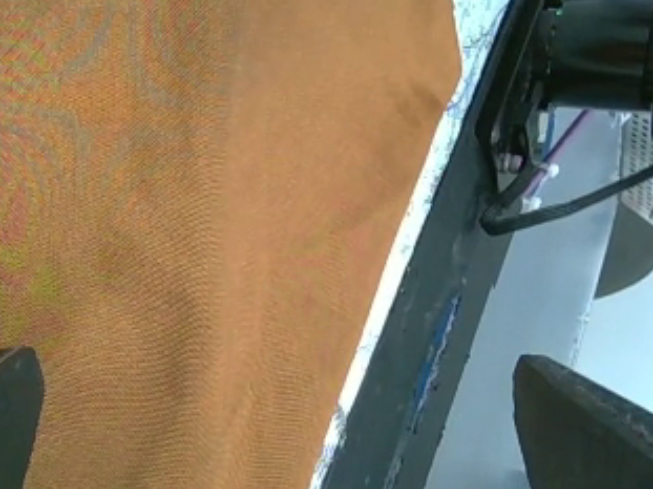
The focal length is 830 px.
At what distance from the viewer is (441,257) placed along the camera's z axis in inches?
15.21

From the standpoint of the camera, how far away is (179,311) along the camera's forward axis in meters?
0.18

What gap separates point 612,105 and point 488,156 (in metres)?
0.09

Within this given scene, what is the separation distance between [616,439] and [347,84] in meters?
0.16

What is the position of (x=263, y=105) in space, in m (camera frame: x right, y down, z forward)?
(-0.016, -0.035, 0.209)

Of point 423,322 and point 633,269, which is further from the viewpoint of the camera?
point 633,269

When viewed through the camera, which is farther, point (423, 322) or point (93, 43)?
point (423, 322)

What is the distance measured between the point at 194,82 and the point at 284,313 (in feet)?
0.26

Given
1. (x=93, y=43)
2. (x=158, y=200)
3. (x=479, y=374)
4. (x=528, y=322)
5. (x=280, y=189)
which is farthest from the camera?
(x=528, y=322)

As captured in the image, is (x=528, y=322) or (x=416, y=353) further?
(x=528, y=322)

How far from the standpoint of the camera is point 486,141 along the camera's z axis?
412 millimetres

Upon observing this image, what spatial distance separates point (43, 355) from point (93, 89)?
0.166 feet

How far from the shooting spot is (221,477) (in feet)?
0.68

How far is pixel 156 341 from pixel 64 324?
0.03 meters

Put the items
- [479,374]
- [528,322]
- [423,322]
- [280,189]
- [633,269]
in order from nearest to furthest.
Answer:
1. [280,189]
2. [423,322]
3. [479,374]
4. [528,322]
5. [633,269]

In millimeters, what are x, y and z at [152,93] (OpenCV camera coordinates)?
(-36, -31, 167)

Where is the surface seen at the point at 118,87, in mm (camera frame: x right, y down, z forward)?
(-40, -30, 159)

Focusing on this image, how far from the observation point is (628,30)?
439mm

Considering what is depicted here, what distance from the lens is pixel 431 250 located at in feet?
1.21

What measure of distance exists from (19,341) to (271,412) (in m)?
0.10

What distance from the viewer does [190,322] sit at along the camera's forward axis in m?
0.19

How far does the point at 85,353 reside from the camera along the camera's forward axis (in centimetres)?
16.0

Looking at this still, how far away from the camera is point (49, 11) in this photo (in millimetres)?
141
